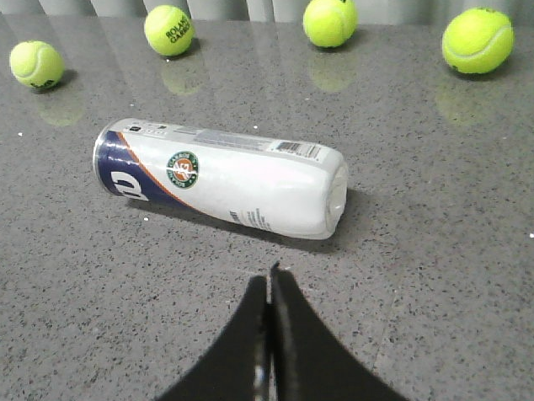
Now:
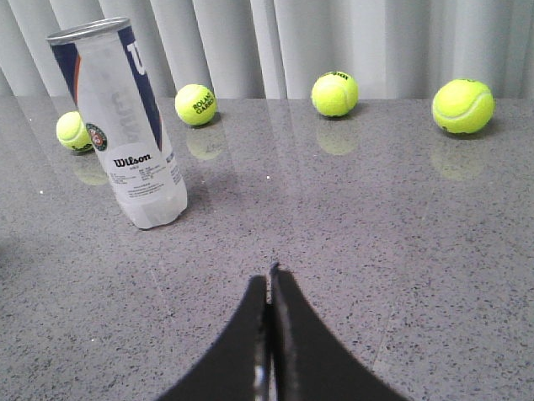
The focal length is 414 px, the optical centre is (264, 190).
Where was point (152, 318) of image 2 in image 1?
[134, 300]
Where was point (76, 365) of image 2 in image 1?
[53, 356]
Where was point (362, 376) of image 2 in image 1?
on the gripper
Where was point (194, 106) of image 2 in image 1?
[168, 34]
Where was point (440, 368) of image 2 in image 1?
[447, 365]
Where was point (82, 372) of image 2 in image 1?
[60, 365]
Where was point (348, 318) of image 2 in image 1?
[347, 303]
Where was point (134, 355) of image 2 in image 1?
[116, 344]
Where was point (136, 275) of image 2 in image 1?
[113, 249]
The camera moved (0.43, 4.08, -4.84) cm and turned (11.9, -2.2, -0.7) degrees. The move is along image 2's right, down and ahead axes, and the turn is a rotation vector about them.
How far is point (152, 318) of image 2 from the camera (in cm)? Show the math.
Same point in image 1: (134, 300)
Lens distortion: small
Without the rotation = (134, 300) rotated by (-11.9, 2.2, 0.7) degrees = (140, 395)
Parallax in y = 395 - 318 = 77 px
Pixels from centre = 395 - 190 = 205 px
Depth = (focal length * move down - pixels from centre * move ahead) / parallax = (414 * 4.08 - 205 * (-4.84)) / 77 = (1689.12 - (-992.2)) / 77 = 2681.32 / 77 = 34.8 cm
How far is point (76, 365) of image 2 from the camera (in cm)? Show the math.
Same point in image 1: (53, 356)
Lens distortion: small
Without the rotation = (53, 356) rotated by (-11.9, 2.2, 0.7) degrees = (47, 459)
Parallax in y = 459 - 365 = 94 px
Pixels from centre = 459 - 190 = 269 px
Depth = (focal length * move down - pixels from centre * move ahead) / parallax = (414 * 4.08 - 269 * (-4.84)) / 94 = (1689.12 - (-1301.96)) / 94 = 2991.08 / 94 = 31.8 cm
